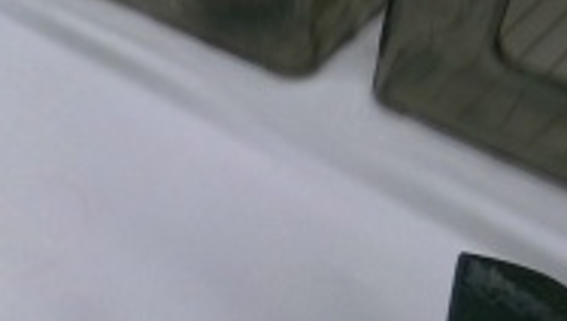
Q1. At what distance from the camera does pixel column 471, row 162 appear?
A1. ~20.5 centimeters.

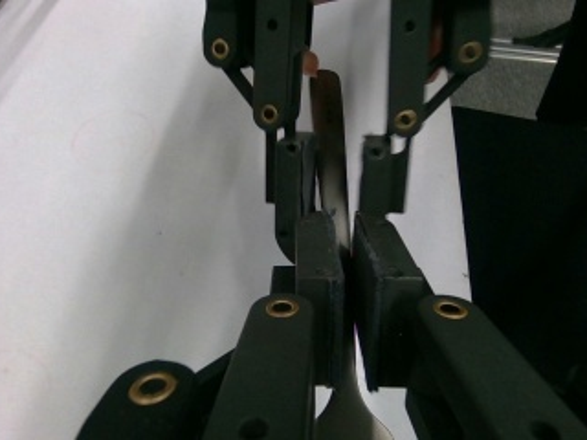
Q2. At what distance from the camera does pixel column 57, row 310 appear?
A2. ~15.8 centimeters.

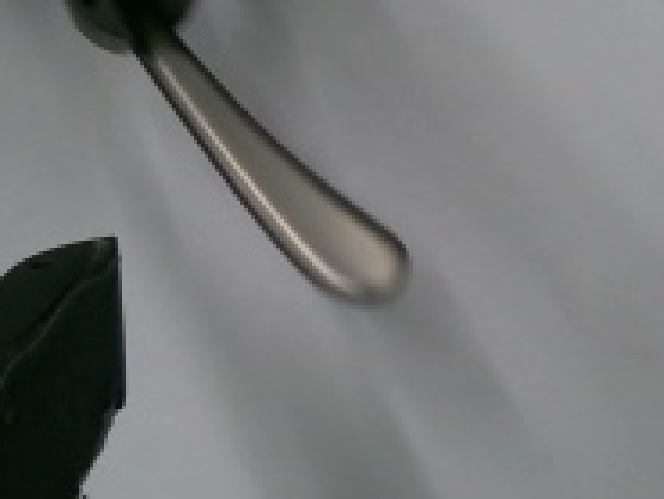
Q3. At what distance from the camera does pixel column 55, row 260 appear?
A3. ~8.7 centimeters.

